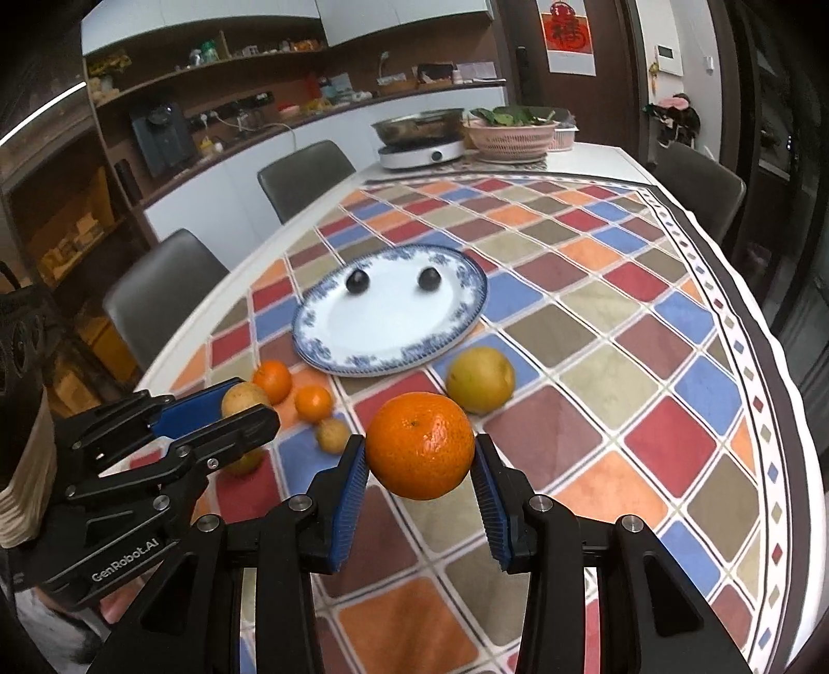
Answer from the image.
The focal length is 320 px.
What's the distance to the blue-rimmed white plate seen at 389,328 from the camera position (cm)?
31.7 cm.
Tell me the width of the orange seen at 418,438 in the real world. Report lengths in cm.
3.7 cm.
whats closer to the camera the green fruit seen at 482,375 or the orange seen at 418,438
The orange.
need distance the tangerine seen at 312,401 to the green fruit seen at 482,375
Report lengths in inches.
5.3 in.
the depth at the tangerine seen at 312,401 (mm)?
244 mm.
